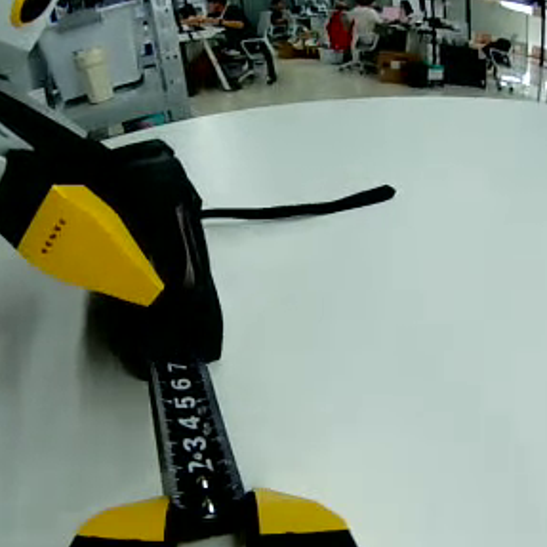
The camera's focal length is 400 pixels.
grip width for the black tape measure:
0.02 m.
